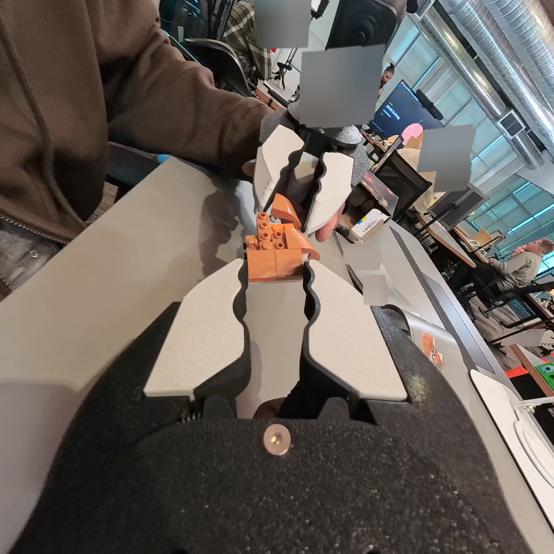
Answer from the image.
Prompt: Check whether the distance from the camera to pixel <530, 372> exceeds 21 inches. Format: JSON
Response: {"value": true}

Prompt: Under 5 inches from the camera, pixel <115, 34>? Format: JSON
Response: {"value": false}

Prompt: distance camera pixel <104, 340>
In inches, please. Format: JSON
Response: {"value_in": 5.5}

